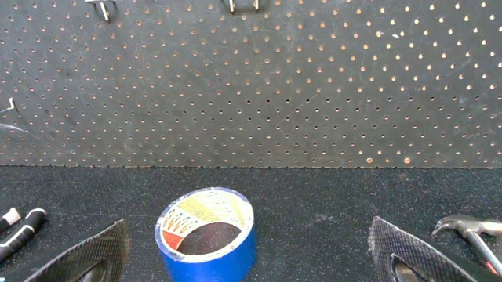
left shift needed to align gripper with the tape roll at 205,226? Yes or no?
yes
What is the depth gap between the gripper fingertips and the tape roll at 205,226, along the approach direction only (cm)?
approx. 14.2 centimeters
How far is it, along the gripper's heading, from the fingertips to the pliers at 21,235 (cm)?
approx. 13.1 centimeters
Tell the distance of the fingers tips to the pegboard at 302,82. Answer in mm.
approx. 253 millimeters
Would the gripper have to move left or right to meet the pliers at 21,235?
left
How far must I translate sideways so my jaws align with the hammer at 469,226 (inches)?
8.8 inches right
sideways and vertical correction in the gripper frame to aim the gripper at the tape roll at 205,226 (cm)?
5.4 centimeters left / 15.2 centimeters down
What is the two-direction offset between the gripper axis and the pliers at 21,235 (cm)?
26.6 centimeters left / 16.0 centimeters down
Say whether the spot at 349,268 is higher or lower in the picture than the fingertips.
lower
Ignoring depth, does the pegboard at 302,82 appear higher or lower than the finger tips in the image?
higher
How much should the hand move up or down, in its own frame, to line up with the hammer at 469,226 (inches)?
4.9 inches down
